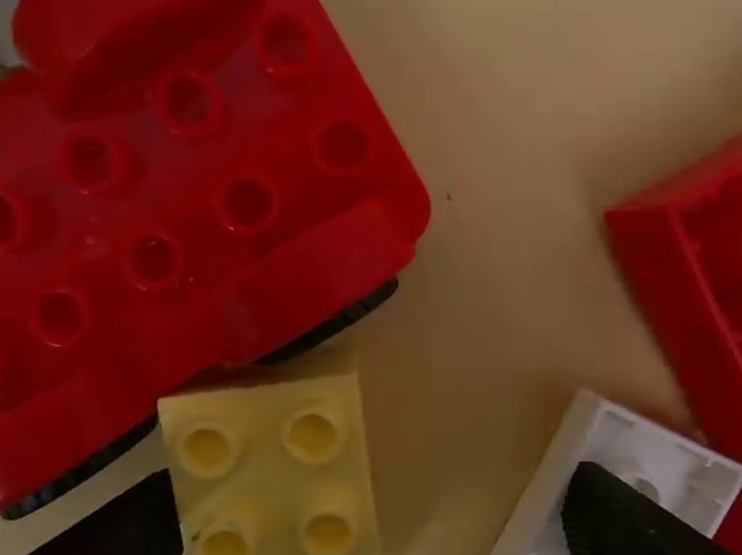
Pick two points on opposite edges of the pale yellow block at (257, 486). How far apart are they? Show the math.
True size ≈ 3.0 cm
Edge pixels: (177, 500), (368, 467)
Size in pixels = √((368 − 177)² + (500 − 467)²) = 194 px
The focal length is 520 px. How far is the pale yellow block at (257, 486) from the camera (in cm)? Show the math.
Distance = focal length × true size / size in pixels = 520 × 3.0 / 194 = 8.0 cm
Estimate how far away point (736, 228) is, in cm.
8.1
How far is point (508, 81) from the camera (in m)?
0.096
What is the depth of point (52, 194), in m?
0.076
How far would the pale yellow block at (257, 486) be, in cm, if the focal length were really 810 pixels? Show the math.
Distance = focal length × true size / size in pixels = 810 × 3.0 / 194 = 12.5 cm
